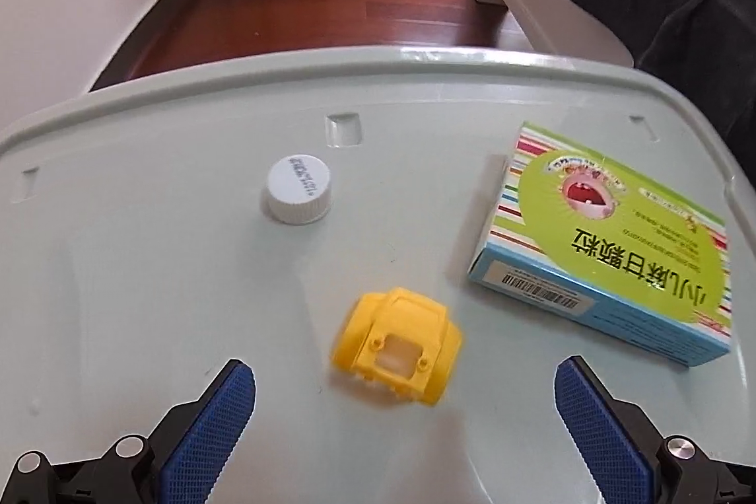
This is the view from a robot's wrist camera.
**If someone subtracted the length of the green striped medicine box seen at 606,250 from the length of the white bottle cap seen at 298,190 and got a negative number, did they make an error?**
no

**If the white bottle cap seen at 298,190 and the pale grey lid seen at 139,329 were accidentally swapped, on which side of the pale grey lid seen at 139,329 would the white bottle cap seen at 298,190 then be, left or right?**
left

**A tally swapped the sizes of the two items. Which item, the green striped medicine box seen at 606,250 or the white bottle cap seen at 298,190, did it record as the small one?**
the green striped medicine box

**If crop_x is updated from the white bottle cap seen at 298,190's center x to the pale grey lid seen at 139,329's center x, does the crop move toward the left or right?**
left

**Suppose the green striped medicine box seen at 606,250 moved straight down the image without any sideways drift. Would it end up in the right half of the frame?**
yes

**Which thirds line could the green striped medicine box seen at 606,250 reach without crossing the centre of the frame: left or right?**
right

